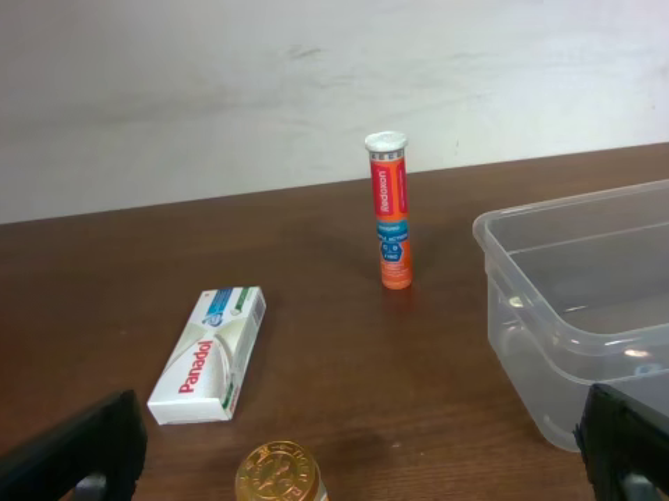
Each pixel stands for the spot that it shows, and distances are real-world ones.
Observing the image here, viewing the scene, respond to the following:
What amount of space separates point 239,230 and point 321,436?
311 millimetres

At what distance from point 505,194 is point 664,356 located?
1.173 ft

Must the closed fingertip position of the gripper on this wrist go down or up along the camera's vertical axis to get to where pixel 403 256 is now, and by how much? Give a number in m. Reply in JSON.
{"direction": "up", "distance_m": 0.029}

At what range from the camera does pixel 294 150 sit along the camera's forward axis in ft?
1.983

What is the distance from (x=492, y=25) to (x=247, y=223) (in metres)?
0.376

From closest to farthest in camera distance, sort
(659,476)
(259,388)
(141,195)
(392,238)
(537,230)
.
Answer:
1. (659,476)
2. (537,230)
3. (259,388)
4. (392,238)
5. (141,195)

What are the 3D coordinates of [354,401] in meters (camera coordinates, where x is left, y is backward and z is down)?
(-0.014, -0.307, 0.103)

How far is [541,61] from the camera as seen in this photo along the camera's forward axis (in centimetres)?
54.2

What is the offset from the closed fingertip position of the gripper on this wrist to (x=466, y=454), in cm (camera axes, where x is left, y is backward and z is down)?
(-7.2, -16.6, 8.6)

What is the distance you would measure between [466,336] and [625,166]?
0.382 m

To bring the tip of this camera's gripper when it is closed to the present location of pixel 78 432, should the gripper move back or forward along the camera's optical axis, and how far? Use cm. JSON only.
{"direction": "back", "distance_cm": 1.7}

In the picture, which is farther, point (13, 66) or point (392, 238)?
point (13, 66)

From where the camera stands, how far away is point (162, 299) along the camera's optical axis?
444 mm

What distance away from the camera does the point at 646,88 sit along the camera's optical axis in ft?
1.823

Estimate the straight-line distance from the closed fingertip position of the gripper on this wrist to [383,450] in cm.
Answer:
19.9

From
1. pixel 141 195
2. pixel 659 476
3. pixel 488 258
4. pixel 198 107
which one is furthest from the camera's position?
pixel 141 195

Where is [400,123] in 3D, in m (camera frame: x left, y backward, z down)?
(-0.087, -0.584, -0.166)

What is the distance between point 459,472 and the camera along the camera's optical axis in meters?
0.252

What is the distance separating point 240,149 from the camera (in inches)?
23.78

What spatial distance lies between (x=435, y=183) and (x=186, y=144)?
32.7 cm

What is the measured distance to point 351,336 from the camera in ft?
1.186

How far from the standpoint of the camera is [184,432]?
30.6 centimetres

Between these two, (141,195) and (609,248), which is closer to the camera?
(609,248)

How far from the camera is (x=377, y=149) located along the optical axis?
0.334 meters

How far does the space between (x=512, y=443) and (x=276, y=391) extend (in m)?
0.160

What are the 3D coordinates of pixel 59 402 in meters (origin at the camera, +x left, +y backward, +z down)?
(0.204, -0.348, 0.113)

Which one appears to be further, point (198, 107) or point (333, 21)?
point (198, 107)
